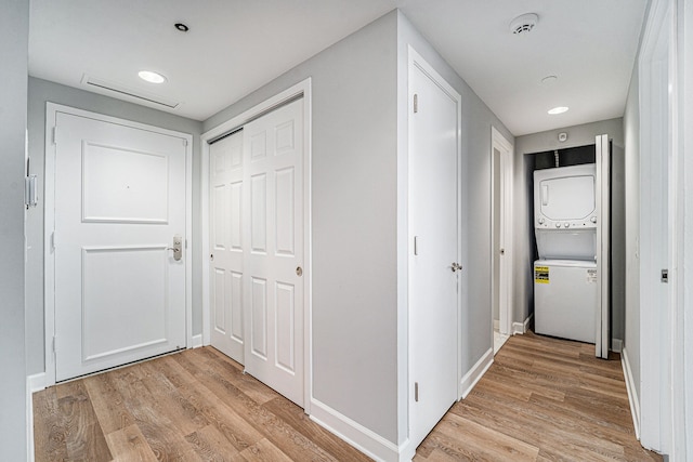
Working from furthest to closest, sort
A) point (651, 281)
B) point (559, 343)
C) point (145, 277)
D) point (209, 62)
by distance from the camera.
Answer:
point (559, 343) → point (145, 277) → point (209, 62) → point (651, 281)

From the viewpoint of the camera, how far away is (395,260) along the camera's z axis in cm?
150

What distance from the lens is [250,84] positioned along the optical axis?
2328mm

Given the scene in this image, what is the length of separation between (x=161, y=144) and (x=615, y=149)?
4478 millimetres

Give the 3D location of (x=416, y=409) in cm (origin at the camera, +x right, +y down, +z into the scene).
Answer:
(38, 97, 161)

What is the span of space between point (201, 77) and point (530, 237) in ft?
13.1

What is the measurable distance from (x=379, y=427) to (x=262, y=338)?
1157mm

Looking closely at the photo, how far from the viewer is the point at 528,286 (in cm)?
381

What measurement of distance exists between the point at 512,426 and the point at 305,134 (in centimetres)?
224

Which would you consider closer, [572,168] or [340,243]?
[340,243]

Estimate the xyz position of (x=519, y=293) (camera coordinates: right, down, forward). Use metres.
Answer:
(2.07, 0.75, 3.57)

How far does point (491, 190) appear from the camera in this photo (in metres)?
2.73

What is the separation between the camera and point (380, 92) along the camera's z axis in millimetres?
1550

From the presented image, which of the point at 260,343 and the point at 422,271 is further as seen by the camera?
the point at 260,343

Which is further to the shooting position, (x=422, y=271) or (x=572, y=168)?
(x=572, y=168)

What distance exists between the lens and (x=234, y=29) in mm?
1682

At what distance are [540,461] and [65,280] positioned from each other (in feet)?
11.1

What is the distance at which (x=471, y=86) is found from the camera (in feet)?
7.66

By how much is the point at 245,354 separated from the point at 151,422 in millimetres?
782

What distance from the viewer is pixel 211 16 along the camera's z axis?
1.58 metres

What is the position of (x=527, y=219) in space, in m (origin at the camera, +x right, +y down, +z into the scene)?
(2.26, -0.15, 3.71)

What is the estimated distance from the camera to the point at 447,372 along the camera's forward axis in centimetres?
199

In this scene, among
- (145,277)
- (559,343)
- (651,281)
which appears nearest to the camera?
(651,281)
